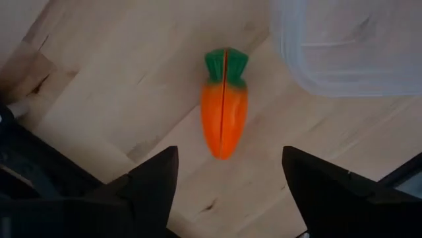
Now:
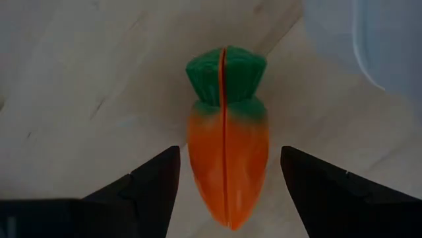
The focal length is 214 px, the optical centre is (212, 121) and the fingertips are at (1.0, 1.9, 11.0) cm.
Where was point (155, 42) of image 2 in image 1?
[182, 41]
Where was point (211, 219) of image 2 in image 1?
[210, 155]
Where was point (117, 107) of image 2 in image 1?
[153, 80]
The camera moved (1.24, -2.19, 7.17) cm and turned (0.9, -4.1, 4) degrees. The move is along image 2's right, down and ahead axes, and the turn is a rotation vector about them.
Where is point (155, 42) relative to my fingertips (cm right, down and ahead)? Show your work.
In image 1: (182, 41)
Lens distortion: small
Corrected for the turn = (182, 41) rotated by (-0.9, 4.1, -4) degrees = (192, 47)
Disparity in x = 192 - 155 = 37 px
Pixels from centre = 192 - 212 = -20 px
Depth = (focal length * move right - pixels from centre * move ahead) / disparity = (214 * 1.24 - (-20) * 7.17) / 37 = (265.36 - (-143.4)) / 37 = 408.76 / 37 = 11.0 cm
Right of the camera = (x - centre x) * depth / focal length = (155 - 212) * 11.0 / 214 = -2.9 cm
Down from the camera = (y - centre y) * depth / focal length = (42 - 121) * 11.0 / 214 = -4.1 cm
From the fingertips = (right, down, depth) - fingertips = (-2.9, -4.1, 11.0) - (1.0, 1.9, 11.0) = (-3.9, -6.0, 0.0) cm
Between the fingers? no
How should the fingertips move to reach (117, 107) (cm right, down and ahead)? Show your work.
In image 1: (153, 80)
Lens distortion: small
Corrected for the turn = (153, 80) rotated by (-0.9, 4.1, -4) degrees = (167, 88)
Disparity in x = 167 - 117 = 50 px
Pixels from centre = 167 - 212 = -45 px
Depth = (focal length * move right - pixels from centre * move ahead) / disparity = (214 * 1.24 - (-45) * 7.17) / 50 = (265.36 - (-322.65)) / 50 = 588.01 / 50 = 11.8 cm
Right of the camera = (x - centre x) * depth / focal length = (117 - 212) * 11.8 / 214 = -5.2 cm
Down from the camera = (y - centre y) * depth / focal length = (107 - 121) * 11.8 / 214 = -0.8 cm
From the fingertips = (right, down, depth) - fingertips = (-5.2, -0.8, 11.8) - (1.0, 1.9, 11.0) = (-6.2, -2.7, 0.8) cm
Between the fingers? no
